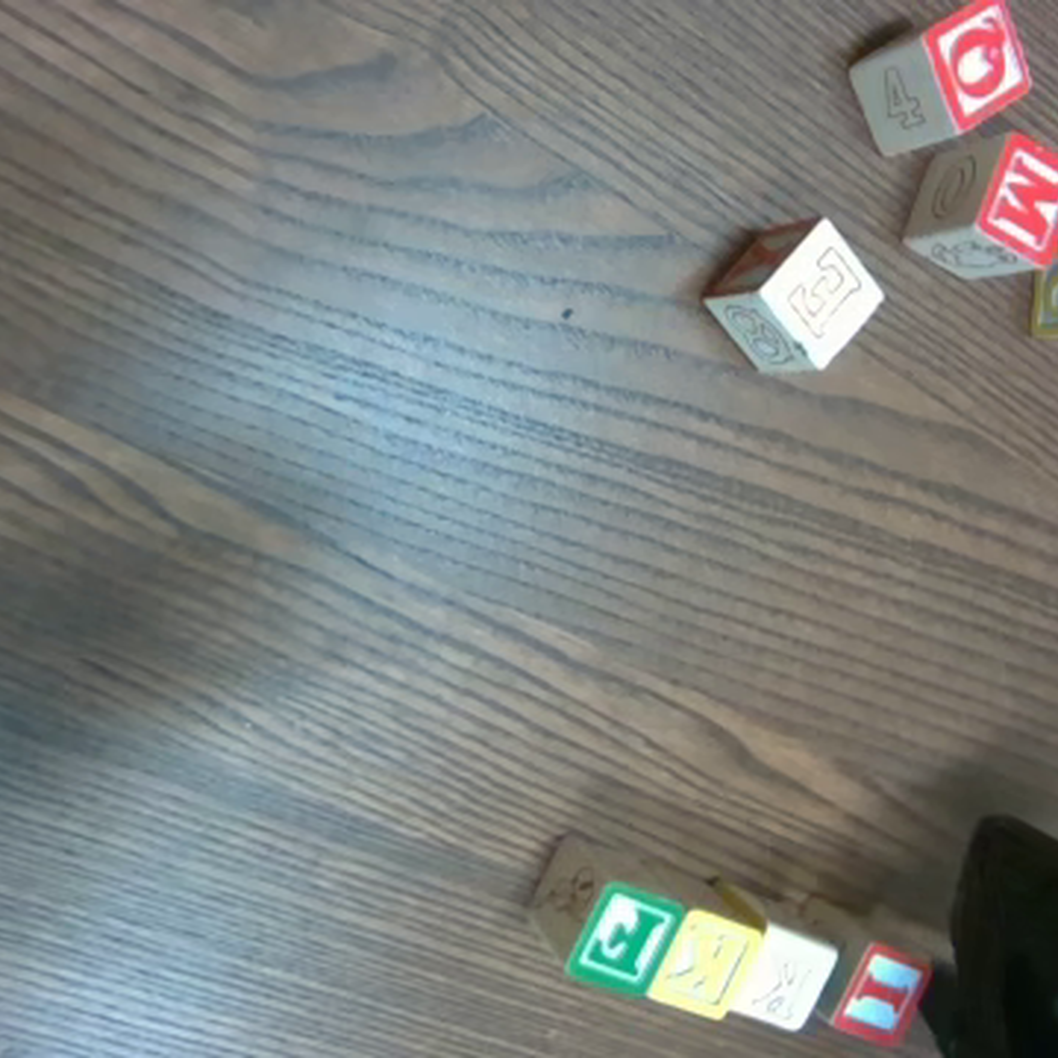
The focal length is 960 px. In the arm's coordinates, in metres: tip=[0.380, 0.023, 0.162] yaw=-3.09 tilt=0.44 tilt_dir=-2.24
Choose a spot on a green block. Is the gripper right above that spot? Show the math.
Green block: at (621, 950)
Spot straight below the gripper: (250, 576)
Offset right in the image ≈ 0.100 m
Offset up in the image ≈ -0.107 m
Image right, in the arm's axes = (cos(yaw), sin(yaw)) = (cos(-3.09), sin(-3.09)) = (-0.999, -0.052)
Image up, in the arm's axes = (-sin(yaw), cos(yaw)) = (0.052, -0.999)
Move = offset right × image right + offset up × image up = 0.100 × (-0.999, -0.052) + (-0.107) × (0.052, -0.999) = (-0.105, 0.102) m
Goal = tip + move = (0.380, 0.023) + (-0.105, 0.102) = (0.275, 0.125) m
Distance to move = √((-0.105)² + 0.102²) = 0.146 m
Lined up (within 0.02 m)? 0.146 ≥ 0.02, so no
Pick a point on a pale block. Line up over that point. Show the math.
Pale block: at (797, 295)
Spot straight below the gripper: (250, 576)
Offset right in the image ≈ 0.143 m
Offset up in the image ≈ 0.078 m
Image right, in the arm's axes = (cos(yaw), sin(yaw)) = (cos(-3.09), sin(-3.09)) = (-0.999, -0.052)
Image up, in the arm's axes = (-sin(yaw), cos(yaw)) = (0.052, -0.999)
Move = offset right × image right + offset up × image up = 0.143 × (-0.999, -0.052) + 0.078 × (0.052, -0.999) = (-0.139, -0.085) m
Goal = tip + move = (0.380, 0.023) + (-0.139, -0.085) = (0.241, -0.062) m
Distance to move = √((-0.139)² + (-0.085)²) = 0.163 m
Lined up to begin with (within 0.02 m)? 0.163 ≥ 0.02, so no
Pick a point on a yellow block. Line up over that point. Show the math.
Yellow block: at (712, 950)
Spot straight below the gripper: (250, 576)
Offset right in the image ≈ 0.130 m
Offset up in the image ≈ -0.112 m
Image right, in the arm's axes = (cos(yaw), sin(yaw)) = (cos(-3.09), sin(-3.09)) = (-0.999, -0.052)
Image up, in the arm's axes = (-sin(yaw), cos(yaw)) = (0.052, -0.999)
Move = offset right × image right + offset up × image up = 0.130 × (-0.999, -0.052) + (-0.112) × (0.052, -0.999) = (-0.136, 0.105) m
Goal = tip + move = (0.380, 0.023) + (-0.136, 0.105) = (0.244, 0.128) m
Distance to move = √((-0.136)² + 0.105²) = 0.172 m
Lined up to begin with (within 0.02 m)? 0.172 ≥ 0.02, so no
